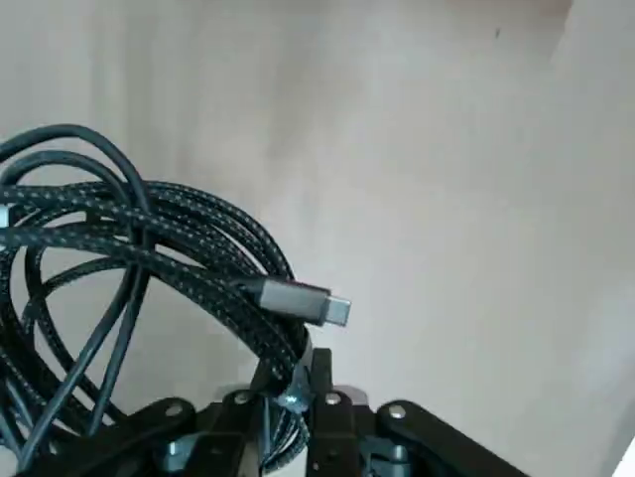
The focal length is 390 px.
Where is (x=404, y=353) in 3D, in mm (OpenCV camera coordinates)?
(86, 110, 387)

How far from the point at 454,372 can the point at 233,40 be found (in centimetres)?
36.9

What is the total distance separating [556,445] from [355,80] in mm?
445

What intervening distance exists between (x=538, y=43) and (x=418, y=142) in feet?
0.388

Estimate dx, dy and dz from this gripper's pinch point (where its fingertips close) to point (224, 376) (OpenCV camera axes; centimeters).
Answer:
(-8.8, 8.3, 23.4)

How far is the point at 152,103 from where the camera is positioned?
0.309 metres

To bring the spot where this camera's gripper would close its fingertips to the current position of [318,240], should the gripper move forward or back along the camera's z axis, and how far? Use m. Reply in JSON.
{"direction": "forward", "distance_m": 0.193}

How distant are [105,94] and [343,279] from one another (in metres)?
0.254

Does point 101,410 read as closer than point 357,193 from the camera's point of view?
Yes

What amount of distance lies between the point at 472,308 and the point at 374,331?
0.322 ft

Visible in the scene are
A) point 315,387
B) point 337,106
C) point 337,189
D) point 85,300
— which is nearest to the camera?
point 315,387

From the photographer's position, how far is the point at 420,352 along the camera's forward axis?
0.388 meters

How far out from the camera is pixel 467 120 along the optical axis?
0.319 metres

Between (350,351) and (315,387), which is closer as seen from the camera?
(315,387)

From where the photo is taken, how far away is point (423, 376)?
396mm

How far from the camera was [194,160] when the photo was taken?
324 mm

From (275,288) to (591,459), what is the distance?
19.81 inches

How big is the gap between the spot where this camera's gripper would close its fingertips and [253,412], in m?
0.052

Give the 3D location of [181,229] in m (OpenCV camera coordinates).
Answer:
(-0.045, -0.005, 0.125)

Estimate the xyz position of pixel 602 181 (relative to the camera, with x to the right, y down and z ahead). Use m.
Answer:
(0.251, -0.055, 0.338)

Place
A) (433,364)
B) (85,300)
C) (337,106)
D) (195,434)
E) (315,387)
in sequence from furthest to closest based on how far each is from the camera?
(433,364), (85,300), (337,106), (315,387), (195,434)

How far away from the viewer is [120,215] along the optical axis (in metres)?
0.122

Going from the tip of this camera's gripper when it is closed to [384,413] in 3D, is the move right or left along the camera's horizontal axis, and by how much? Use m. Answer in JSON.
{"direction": "right", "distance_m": 0.026}

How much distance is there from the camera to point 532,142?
1.070 ft

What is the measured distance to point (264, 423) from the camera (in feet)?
0.385

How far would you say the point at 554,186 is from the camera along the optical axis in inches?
13.33
